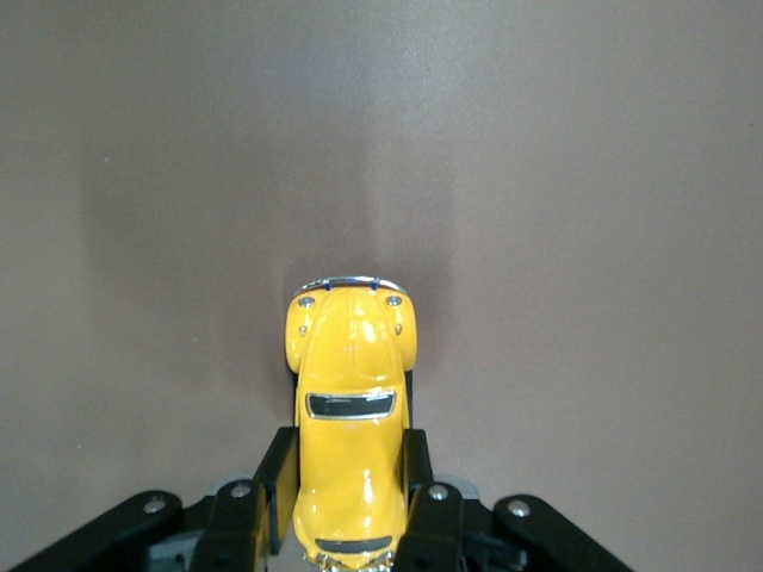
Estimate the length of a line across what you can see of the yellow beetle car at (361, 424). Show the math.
Real span: about 3.8 cm
Opposite edges: (296, 424), (409, 424)
Span in the image = 409 - 296 = 113 px
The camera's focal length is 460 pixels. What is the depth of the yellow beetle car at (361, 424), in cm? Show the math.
Distance = focal length * real span / span in the image = 460 * 3.8 / 113 = 15.5 cm
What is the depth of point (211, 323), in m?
0.178
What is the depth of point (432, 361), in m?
0.184
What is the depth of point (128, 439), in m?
0.179
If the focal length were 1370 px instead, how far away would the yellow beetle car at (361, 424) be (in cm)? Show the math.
Distance = focal length * real span / span in the image = 1370 * 3.8 / 113 = 46.1 cm
